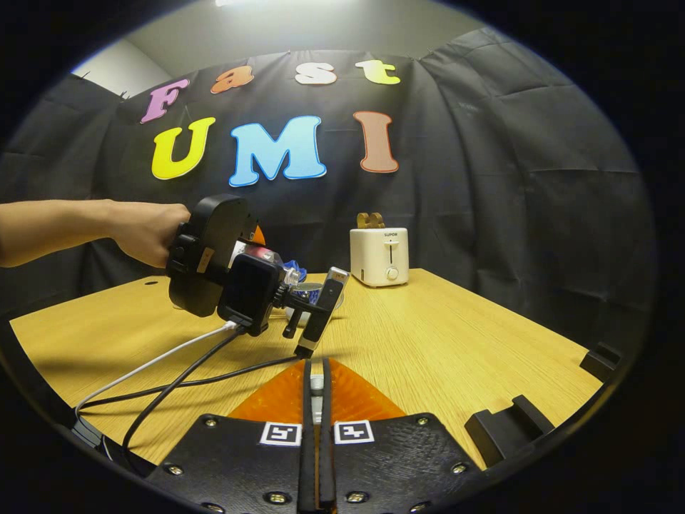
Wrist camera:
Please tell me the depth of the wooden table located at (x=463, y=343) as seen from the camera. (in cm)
25.2 cm
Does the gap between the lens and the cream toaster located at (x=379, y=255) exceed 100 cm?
no
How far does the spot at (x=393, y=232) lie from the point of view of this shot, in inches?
21.5 in
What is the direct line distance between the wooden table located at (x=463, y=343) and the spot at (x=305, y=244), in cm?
60.6 cm
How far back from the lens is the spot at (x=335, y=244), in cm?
76.8 cm
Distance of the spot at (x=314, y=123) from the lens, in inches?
27.7 in
